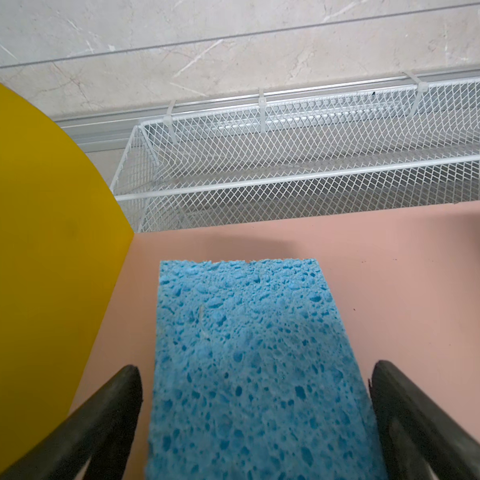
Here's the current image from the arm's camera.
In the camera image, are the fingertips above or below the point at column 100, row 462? above
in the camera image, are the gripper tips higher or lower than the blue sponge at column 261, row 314 lower
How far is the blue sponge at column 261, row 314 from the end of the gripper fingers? ~0.9 inches
